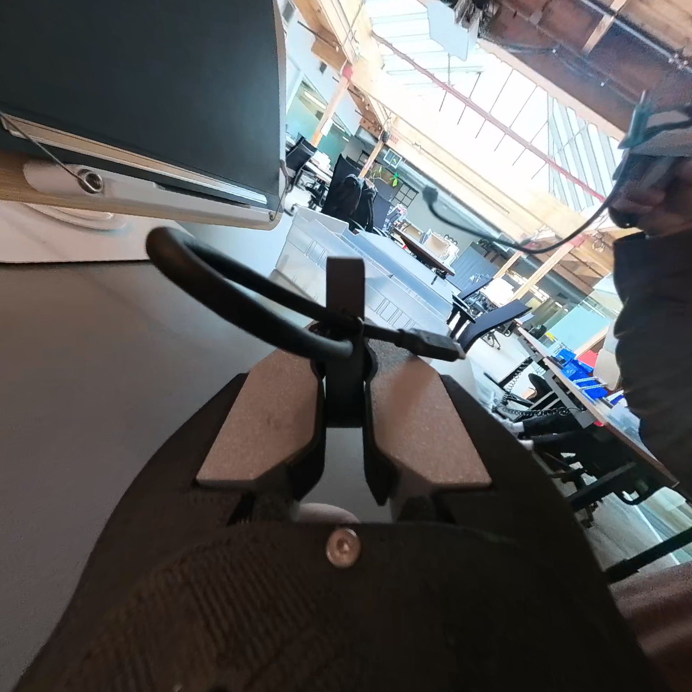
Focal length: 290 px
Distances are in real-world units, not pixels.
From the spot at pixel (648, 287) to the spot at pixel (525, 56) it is 4357 millimeters.
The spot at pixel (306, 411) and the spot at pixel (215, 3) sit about 334 millimeters from each other.
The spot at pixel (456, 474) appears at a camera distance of 66 millimeters.
